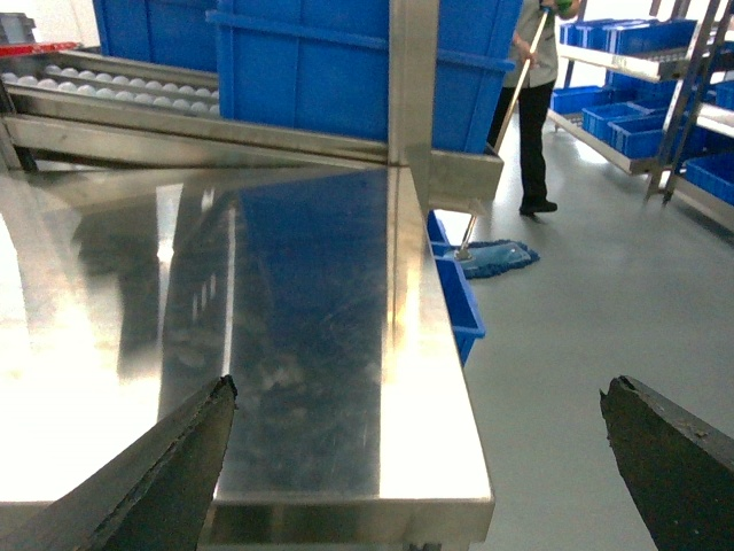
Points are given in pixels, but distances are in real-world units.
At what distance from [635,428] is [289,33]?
29.91 inches

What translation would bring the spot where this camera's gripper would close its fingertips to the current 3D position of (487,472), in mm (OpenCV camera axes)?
(51, 77, 142)

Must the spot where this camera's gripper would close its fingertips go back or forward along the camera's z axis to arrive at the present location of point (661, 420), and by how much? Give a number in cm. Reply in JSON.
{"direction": "back", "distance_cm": 2.0}

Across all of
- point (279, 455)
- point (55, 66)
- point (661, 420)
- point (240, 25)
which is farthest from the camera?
point (55, 66)

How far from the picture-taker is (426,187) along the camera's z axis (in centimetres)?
73.7

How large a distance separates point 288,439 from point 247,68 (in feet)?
2.169

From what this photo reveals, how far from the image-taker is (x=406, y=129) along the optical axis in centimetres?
68.5

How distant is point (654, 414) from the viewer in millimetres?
83

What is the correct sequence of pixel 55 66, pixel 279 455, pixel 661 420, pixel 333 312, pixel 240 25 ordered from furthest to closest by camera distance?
pixel 55 66, pixel 240 25, pixel 333 312, pixel 279 455, pixel 661 420

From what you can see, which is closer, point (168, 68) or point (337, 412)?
point (337, 412)

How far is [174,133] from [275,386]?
591mm

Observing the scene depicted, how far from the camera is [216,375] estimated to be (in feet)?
0.999

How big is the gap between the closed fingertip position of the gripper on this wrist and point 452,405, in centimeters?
19.2

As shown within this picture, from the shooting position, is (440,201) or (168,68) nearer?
(440,201)

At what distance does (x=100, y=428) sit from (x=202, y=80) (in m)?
1.049

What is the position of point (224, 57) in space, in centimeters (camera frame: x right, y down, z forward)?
(-24.0, -36.1, 72.4)

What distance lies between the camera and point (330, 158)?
72.9cm

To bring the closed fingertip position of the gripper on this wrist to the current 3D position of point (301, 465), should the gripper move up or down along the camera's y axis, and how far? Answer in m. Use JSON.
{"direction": "down", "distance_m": 0.073}

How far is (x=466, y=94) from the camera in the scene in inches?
29.33

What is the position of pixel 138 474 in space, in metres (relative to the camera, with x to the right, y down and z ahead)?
(-0.037, 0.030, 0.072)

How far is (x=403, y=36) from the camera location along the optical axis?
621 mm

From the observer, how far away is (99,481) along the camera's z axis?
72 mm

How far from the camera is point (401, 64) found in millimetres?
639

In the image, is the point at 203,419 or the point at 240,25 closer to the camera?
the point at 203,419

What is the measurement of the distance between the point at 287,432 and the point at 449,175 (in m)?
0.611

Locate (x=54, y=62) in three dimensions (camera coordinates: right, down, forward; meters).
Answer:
(-0.738, -0.512, 1.048)
